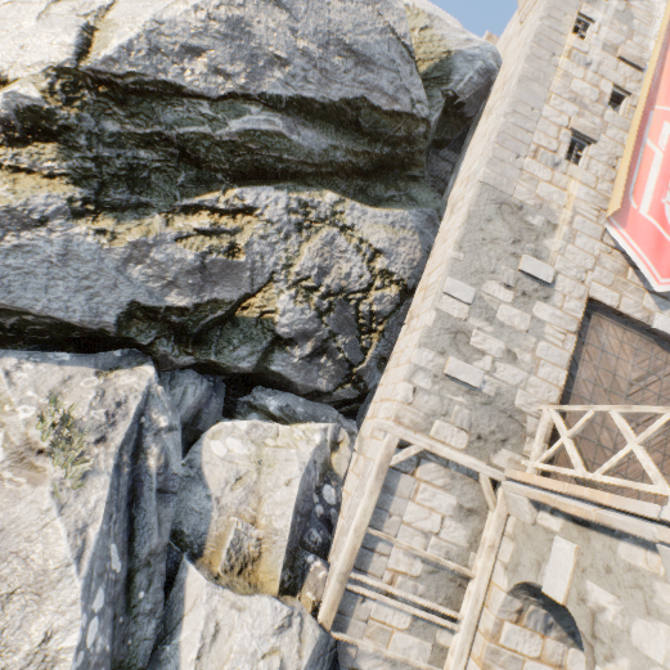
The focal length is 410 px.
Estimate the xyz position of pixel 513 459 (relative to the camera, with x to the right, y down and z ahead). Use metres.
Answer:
(3.28, 2.28, 7.47)

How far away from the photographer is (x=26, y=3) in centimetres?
798

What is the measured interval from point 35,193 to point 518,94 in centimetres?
961

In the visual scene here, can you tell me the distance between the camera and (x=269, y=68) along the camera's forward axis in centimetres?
811

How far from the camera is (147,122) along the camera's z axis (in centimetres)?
735

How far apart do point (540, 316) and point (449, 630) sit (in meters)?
5.81

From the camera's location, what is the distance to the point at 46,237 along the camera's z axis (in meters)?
6.40

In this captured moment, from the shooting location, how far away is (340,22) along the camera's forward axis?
29.8ft

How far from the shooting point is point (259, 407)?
8584 millimetres

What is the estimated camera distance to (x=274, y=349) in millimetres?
8202

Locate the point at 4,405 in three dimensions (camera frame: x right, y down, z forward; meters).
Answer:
(-4.54, 0.97, 5.85)

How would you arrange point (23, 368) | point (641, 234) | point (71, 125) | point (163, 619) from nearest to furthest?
1. point (163, 619)
2. point (23, 368)
3. point (71, 125)
4. point (641, 234)

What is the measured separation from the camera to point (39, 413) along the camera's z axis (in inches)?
231

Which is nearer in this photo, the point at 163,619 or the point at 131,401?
the point at 163,619

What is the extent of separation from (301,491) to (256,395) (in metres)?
2.36

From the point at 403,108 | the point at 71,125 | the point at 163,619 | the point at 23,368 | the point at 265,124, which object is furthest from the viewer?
the point at 403,108

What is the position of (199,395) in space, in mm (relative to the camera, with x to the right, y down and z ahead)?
(-2546, 1136, 7919)

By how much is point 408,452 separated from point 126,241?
19.4 feet

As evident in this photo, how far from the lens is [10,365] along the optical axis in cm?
624

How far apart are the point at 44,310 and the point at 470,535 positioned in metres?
7.84

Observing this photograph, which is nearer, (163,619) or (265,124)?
(163,619)

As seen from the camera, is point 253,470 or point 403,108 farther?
point 403,108

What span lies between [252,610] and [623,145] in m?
11.7
